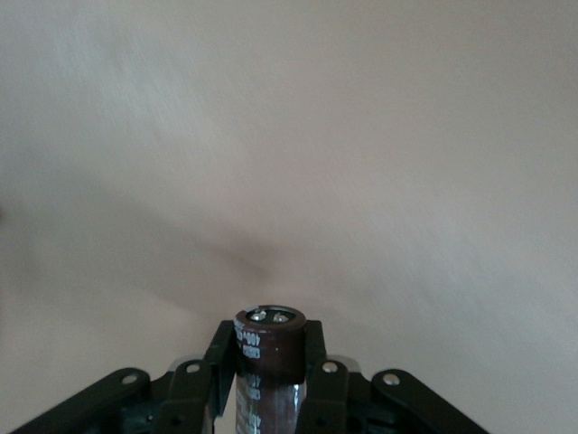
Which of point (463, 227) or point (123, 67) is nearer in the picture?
point (123, 67)

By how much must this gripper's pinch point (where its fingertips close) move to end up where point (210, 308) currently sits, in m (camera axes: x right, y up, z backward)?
(-0.034, 0.014, -0.028)

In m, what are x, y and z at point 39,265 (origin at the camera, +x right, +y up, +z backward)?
(-0.133, -0.023, -0.182)

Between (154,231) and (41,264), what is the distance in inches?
2.44

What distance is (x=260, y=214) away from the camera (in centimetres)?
18.7

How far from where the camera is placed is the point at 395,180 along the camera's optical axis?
7.50 inches

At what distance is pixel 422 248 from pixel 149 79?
0.170m

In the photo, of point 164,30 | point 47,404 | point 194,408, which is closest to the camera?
point 194,408

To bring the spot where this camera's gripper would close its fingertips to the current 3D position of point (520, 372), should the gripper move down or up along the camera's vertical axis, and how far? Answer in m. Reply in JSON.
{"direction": "down", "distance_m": 0.031}

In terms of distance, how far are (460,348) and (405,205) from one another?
93mm

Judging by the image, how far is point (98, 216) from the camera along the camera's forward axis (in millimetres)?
181

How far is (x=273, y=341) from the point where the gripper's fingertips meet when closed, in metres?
0.042

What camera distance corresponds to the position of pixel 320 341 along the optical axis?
141 millimetres

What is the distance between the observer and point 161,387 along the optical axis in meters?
0.114

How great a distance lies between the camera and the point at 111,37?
0.170 m

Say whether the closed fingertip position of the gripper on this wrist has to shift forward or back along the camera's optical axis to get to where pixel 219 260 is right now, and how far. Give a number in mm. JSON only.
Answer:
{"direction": "forward", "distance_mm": 25}

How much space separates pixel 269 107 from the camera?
0.592 feet

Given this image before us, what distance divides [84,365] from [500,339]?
240mm

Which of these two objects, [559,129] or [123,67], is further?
[559,129]

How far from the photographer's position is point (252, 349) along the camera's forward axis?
12.8 centimetres

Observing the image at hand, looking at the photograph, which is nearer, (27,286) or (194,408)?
(194,408)

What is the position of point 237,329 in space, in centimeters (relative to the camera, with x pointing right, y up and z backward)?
(-2.1, -4.2, -13.5)

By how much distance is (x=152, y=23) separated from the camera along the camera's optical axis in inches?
6.73

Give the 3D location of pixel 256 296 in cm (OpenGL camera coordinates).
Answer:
(-2.0, -4.1, -19.3)

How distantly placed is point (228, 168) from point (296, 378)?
10.7cm

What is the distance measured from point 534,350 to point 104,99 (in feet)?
0.922

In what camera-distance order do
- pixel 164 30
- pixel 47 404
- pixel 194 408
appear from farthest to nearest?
1. pixel 47 404
2. pixel 164 30
3. pixel 194 408
